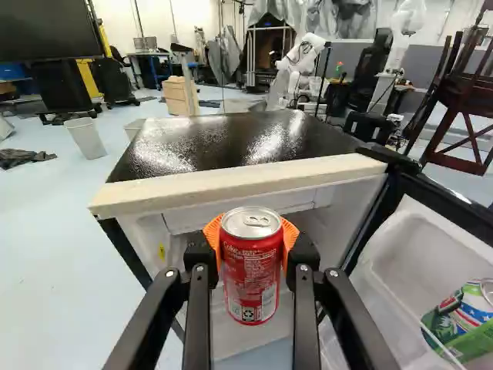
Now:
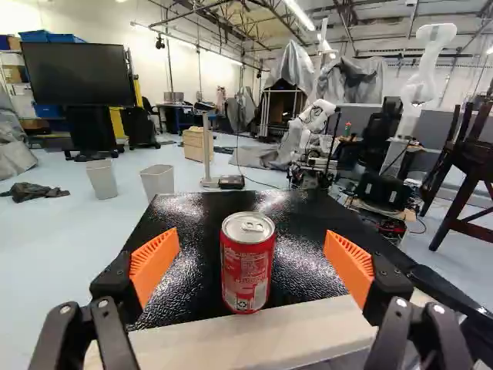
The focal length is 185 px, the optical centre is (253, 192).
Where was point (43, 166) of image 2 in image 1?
[21, 133]
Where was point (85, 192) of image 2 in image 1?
[72, 153]
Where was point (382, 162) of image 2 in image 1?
[369, 100]
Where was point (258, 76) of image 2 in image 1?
[240, 12]
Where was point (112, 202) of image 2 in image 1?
[101, 161]
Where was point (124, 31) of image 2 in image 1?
out of view
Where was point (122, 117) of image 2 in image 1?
[92, 71]
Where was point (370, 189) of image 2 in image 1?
[355, 127]
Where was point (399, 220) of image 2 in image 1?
hidden
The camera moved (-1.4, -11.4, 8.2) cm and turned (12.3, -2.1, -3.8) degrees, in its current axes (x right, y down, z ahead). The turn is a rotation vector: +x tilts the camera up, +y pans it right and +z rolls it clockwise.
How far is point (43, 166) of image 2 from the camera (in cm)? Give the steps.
In image 1: (21, 133)
Lens distortion: too large to triangulate
Depth by eye ~ 295.6 cm
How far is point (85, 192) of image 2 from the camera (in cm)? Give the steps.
In image 1: (72, 153)
Lens distortion: small
Without the rotation = (72, 153) rotated by (-12.3, 2.1, 3.8) degrees = (91, 183)
Shift in y = 183 - 192 = -9 px, too small to triangulate
Depth by eye ~ 219.7 cm
